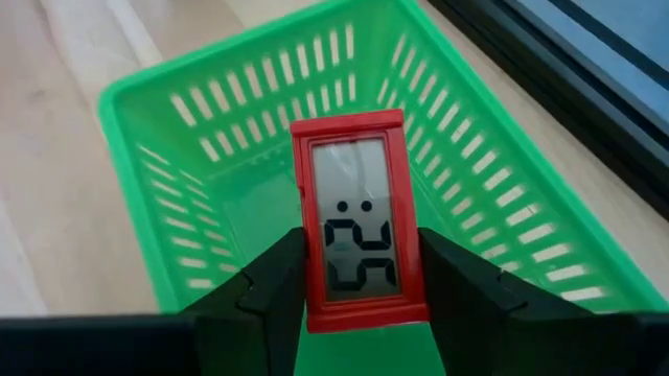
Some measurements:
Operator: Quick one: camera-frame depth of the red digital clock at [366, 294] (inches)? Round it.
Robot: About 4 in.
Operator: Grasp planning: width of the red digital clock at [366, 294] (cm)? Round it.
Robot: About 3 cm.
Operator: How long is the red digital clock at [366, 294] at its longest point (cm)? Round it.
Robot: About 6 cm.
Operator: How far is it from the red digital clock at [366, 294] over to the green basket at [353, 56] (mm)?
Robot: About 94 mm.
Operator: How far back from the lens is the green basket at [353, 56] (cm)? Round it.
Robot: About 14 cm.
